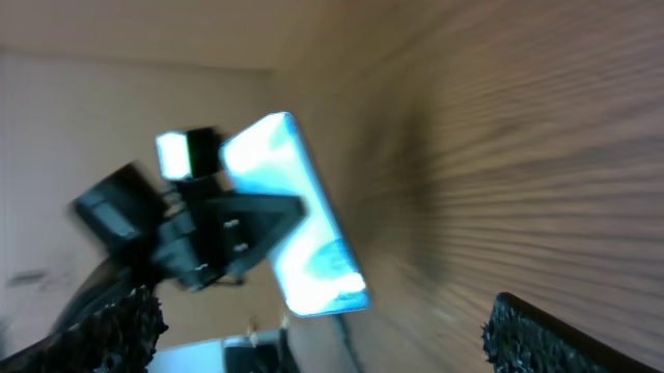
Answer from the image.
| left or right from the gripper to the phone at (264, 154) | Left |
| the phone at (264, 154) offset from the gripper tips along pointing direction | 17 cm |
